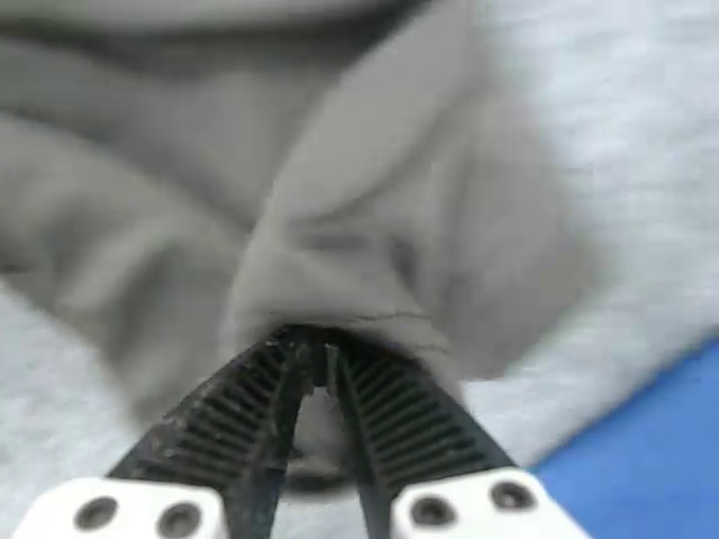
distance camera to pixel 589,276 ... 6 in
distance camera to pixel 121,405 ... 7 in
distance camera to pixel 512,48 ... 5 in
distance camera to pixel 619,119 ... 6 in
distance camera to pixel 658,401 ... 7 in
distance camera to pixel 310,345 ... 5 in
